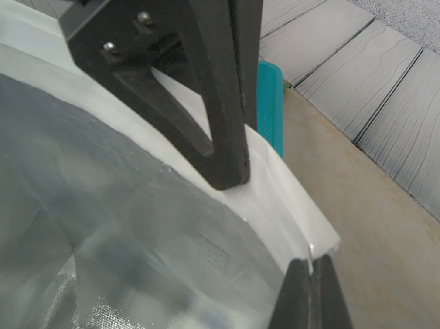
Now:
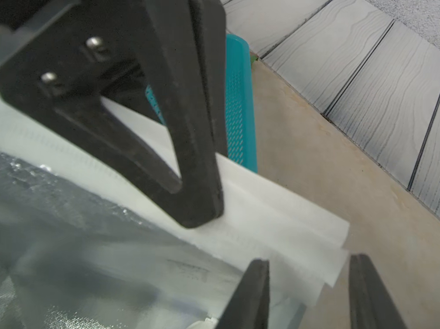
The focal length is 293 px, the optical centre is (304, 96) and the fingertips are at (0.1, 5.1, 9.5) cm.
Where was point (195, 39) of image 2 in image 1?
[230, 17]
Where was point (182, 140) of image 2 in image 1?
[214, 109]
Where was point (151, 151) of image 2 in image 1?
[190, 118]
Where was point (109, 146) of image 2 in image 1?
[155, 110]
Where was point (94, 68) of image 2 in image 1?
[144, 40]
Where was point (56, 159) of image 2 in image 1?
[119, 119]
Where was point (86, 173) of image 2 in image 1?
[139, 133]
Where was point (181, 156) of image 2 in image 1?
[213, 123]
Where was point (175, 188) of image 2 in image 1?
[207, 152]
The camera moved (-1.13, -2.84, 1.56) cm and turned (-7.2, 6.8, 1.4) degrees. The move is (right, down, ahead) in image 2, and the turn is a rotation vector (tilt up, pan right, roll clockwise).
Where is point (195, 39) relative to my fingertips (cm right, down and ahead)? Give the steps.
In image 1: (230, 17)
Lens distortion: small
Without the rotation = (230, 17) rotated by (7.2, -6.8, -1.4) degrees = (185, -26)
Parallax in y = -26 - 39 = -65 px
Pixels from centre = -26 - 96 = -122 px
Depth = (focal length * move down - pixels from centre * move ahead) / parallax = (293 * (-2.84) - (-122) * 1.56) / (-65) = (-832.12 - (-190.32)) / (-65) = -641.8 / (-65) = 9.9 cm
Right of the camera = (x - centre x) * depth / focal length = (195 - 304) * 9.9 / 293 = -3.7 cm
Down from the camera = (y - centre y) * depth / focal length = (39 - 96) * 9.9 / 293 = -1.9 cm
Offset = (right, down, depth) - fingertips = (-3.7, -1.9, 9.9) - (0.1, 5.1, 9.5) = (-3.8, -7.0, 0.4) cm
Would closing now pinch that exact spot? no
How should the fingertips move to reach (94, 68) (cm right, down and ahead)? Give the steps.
In image 1: (144, 40)
Lens distortion: small
Without the rotation = (144, 40) rotated by (7.2, -6.8, -1.4) degrees = (87, -1)
Parallax in y = -1 - 68 = -69 px
Pixels from centre = -1 - 96 = -97 px
Depth = (focal length * move down - pixels from centre * move ahead) / parallax = (293 * (-2.84) - (-97) * 1.56) / (-69) = (-832.12 - (-151.32)) / (-69) = -680.8 / (-69) = 9.9 cm
Right of the camera = (x - centre x) * depth / focal length = (94 - 304) * 9.9 / 293 = -7.1 cm
Down from the camera = (y - centre y) * depth / focal length = (68 - 96) * 9.9 / 293 = -0.9 cm
Offset = (right, down, depth) - fingertips = (-7.1, -0.9, 9.9) - (0.1, 5.1, 9.5) = (-7.2, -6.0, 0.4) cm
Would closing now pinch that exact spot? no
